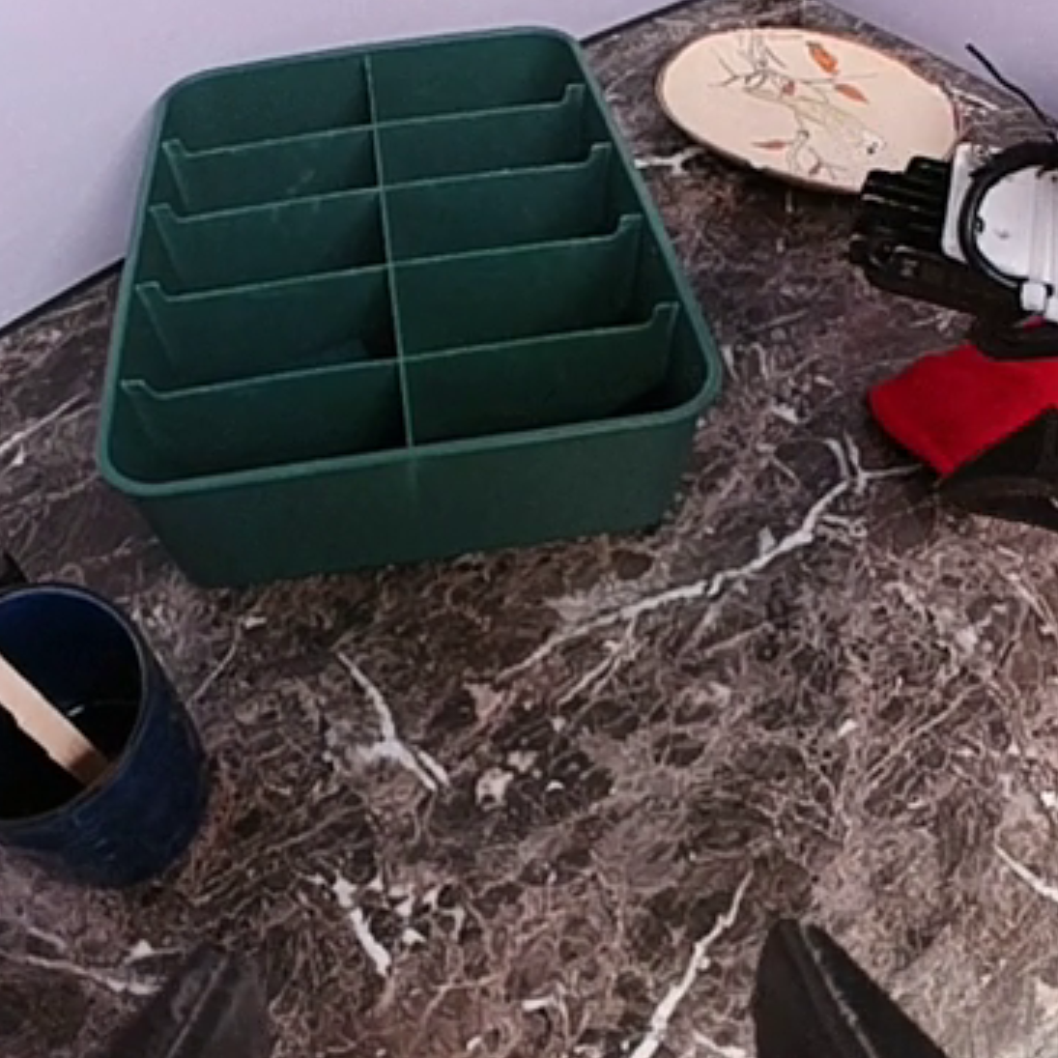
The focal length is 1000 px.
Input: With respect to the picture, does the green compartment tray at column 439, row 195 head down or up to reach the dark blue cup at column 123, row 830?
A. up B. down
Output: B
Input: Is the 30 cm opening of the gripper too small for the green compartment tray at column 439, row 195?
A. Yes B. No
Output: B
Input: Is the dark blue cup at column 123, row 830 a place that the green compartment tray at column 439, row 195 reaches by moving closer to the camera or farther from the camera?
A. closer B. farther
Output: A
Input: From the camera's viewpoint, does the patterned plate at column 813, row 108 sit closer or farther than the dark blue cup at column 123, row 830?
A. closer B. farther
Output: B
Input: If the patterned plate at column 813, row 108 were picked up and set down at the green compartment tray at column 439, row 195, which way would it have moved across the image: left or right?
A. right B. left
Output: B
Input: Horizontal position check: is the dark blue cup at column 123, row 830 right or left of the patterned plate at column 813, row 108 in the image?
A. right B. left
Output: B
